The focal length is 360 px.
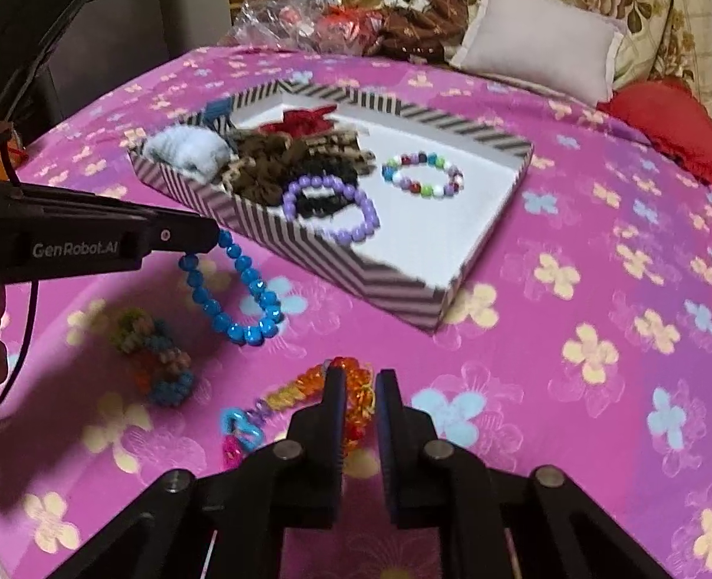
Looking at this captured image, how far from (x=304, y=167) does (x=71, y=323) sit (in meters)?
0.22

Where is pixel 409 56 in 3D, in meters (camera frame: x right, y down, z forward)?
(0.139, -0.597, 0.779)

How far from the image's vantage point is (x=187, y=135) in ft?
0.95

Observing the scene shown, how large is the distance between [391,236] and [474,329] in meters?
0.09

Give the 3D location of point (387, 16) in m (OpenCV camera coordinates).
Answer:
(0.088, -0.748, 0.779)

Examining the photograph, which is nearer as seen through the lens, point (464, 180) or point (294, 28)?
point (464, 180)

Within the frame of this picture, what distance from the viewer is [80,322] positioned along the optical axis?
197 millimetres

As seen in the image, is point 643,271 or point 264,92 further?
point 264,92

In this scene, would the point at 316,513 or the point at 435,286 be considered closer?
the point at 316,513

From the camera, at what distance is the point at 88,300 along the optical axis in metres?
0.21

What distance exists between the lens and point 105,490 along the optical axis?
12.7 cm

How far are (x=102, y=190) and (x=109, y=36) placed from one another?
120.2 cm

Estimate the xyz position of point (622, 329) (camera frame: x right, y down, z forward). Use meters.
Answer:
(0.179, 0.027, 0.193)

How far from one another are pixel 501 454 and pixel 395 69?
0.67 m

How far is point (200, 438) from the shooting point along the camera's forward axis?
0.501ft

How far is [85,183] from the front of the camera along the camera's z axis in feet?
1.09

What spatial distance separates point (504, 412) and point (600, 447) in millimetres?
61

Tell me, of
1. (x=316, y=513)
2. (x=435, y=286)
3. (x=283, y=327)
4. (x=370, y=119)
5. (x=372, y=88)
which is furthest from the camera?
(x=372, y=88)

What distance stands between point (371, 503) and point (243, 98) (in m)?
0.43

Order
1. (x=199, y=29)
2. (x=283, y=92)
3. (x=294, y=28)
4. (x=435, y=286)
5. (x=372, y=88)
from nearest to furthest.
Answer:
(x=435, y=286)
(x=283, y=92)
(x=372, y=88)
(x=294, y=28)
(x=199, y=29)

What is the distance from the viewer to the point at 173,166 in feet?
0.95

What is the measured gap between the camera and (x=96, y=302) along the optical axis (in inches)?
8.24

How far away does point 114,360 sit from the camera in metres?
0.18
